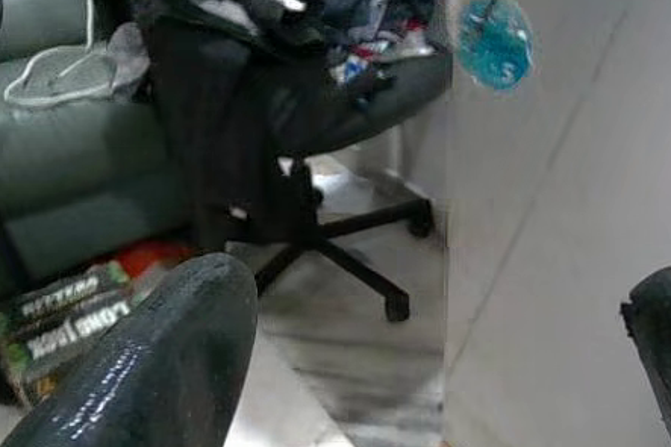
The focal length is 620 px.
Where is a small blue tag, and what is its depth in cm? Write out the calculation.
Location: (496, 41)
Edge pixels: (495, 3), (495, 88)
Apparent span = 88 - 3 = 85 px
True span ≈ 5.3 cm
Depth = focal length * true span / apparent span = 620 * 5.3 / 85 = 38.7 cm
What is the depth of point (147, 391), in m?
0.067
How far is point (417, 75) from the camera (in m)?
1.083
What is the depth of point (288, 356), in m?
1.163
